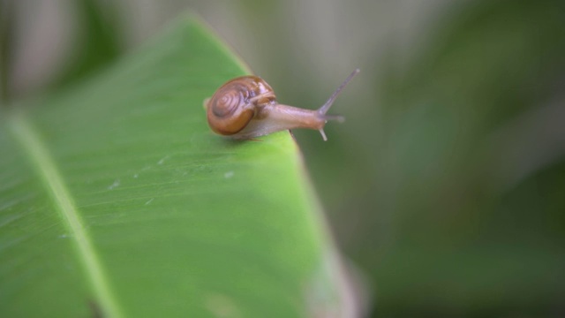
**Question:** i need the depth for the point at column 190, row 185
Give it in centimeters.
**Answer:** Around 13.2 centimeters

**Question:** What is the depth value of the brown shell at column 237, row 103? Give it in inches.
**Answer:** Around 5.8 inches

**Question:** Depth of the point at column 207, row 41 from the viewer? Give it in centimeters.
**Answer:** Around 15.9 centimeters

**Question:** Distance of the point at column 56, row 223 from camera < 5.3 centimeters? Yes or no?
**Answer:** No

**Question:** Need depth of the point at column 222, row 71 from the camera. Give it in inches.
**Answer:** Around 6.0 inches

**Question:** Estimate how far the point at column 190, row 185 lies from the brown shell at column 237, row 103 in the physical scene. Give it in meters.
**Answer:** Around 0.022 meters

